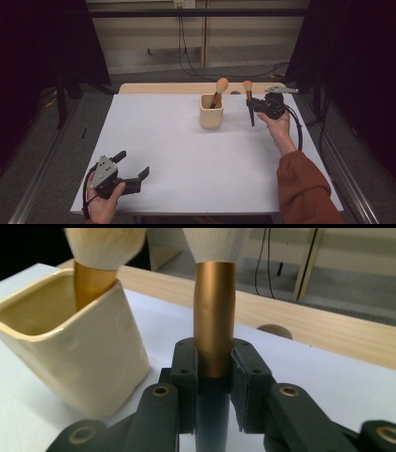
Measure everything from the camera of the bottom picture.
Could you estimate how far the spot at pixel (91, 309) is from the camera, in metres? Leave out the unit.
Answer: 0.148
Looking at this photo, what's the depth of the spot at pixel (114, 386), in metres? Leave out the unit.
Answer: 0.189
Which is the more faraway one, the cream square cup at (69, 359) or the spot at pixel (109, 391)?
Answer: spot at pixel (109, 391)
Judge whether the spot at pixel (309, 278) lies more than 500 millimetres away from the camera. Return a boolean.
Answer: true
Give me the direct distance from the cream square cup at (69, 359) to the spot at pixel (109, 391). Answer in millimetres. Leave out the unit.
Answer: 54
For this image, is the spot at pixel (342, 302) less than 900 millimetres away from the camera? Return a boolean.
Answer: false
